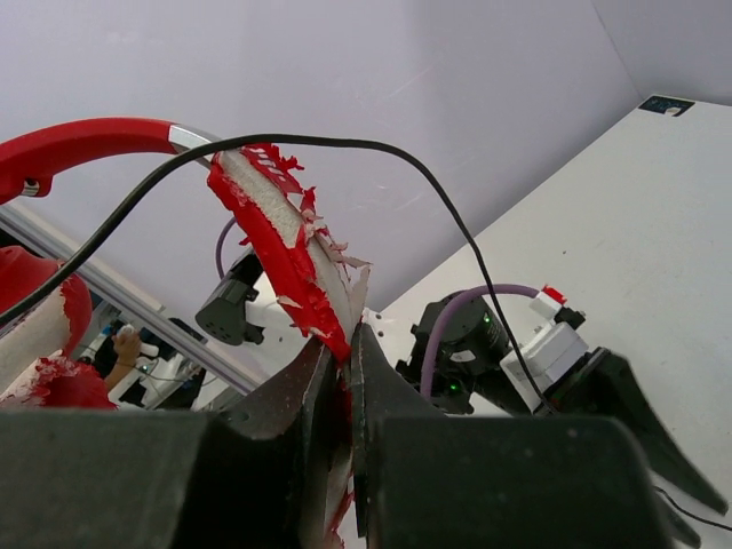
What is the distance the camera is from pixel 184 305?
0.926 metres

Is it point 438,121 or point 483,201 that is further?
point 483,201

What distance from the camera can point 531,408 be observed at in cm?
36.1

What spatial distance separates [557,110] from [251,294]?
2.386 ft

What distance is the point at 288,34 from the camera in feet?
2.421

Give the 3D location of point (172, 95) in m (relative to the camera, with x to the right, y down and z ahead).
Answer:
(-0.333, -0.318, 0.760)

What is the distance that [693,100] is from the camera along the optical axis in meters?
0.748

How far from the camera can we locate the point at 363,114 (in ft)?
2.743

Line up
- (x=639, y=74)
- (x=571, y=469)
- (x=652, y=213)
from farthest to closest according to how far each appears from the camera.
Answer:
(x=639, y=74) → (x=652, y=213) → (x=571, y=469)

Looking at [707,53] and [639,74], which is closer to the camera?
[707,53]

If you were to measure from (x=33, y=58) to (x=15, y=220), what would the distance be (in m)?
0.266

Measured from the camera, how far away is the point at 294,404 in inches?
3.19

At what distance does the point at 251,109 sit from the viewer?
0.785 m

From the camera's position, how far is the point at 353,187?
2.955 feet

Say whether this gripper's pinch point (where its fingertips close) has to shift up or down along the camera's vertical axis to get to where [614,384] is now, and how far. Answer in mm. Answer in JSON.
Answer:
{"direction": "down", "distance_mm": 60}

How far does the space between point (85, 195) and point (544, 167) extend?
89.0cm

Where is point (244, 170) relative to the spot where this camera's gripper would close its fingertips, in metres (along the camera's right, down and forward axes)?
(-0.025, -0.045, -0.033)

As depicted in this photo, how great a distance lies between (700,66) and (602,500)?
2.930ft

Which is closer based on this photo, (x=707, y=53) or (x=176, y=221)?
(x=707, y=53)

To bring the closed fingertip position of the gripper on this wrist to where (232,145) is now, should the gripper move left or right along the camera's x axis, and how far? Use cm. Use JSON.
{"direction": "left", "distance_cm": 2.8}

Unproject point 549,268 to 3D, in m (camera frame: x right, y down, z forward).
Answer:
(0.298, -0.021, 0.727)

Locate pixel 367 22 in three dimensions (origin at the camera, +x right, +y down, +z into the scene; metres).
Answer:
(0.002, -0.446, 0.765)

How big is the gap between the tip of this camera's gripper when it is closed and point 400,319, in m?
0.789

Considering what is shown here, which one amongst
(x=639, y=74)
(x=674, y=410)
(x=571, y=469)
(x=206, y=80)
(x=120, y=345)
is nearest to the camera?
(x=571, y=469)

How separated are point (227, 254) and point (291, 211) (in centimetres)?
80.6

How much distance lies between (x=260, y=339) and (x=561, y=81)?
0.741 meters

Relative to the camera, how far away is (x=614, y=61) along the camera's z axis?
2.742ft
